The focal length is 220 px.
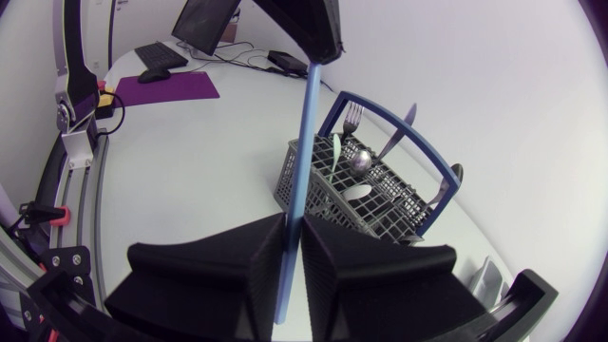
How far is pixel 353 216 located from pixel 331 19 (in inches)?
8.41

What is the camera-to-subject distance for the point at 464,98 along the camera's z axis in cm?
51.5

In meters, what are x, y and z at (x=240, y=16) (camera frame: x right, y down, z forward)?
(-0.548, -1.447, 1.780)

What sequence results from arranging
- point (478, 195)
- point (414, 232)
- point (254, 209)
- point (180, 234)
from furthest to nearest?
1. point (478, 195)
2. point (254, 209)
3. point (180, 234)
4. point (414, 232)

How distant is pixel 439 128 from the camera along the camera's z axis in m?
0.610

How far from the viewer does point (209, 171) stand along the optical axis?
1.255 ft

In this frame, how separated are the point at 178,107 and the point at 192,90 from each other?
12.0cm

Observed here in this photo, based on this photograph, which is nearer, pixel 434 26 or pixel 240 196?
pixel 240 196

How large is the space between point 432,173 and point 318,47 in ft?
2.432

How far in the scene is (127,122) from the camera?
408 mm

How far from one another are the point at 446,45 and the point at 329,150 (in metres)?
0.615

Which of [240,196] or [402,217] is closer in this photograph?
[402,217]

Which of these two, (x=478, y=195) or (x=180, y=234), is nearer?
(x=180, y=234)

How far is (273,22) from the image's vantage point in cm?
133.1

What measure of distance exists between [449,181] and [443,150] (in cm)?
52.8

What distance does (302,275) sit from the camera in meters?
0.279

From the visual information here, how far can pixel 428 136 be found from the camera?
0.650 meters

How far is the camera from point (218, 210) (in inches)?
12.81

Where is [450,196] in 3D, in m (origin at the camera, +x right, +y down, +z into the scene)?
(0.177, 0.041, 0.198)

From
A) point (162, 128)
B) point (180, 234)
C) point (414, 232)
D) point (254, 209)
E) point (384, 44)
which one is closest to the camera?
point (414, 232)

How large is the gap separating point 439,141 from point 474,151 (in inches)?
5.39

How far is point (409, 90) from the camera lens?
2.227 feet

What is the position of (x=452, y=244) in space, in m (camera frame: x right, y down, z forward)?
(0.398, 0.214, 0.409)
